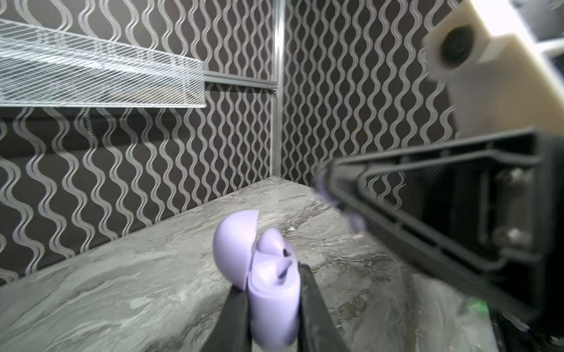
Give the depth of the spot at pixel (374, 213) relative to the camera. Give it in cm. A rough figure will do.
8
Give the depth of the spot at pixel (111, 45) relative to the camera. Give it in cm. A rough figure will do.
44
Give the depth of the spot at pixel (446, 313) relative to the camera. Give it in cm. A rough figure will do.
34
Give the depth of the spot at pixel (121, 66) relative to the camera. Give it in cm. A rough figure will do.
44
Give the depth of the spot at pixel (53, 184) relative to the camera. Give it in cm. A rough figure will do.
42
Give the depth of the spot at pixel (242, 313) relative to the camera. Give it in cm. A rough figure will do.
7
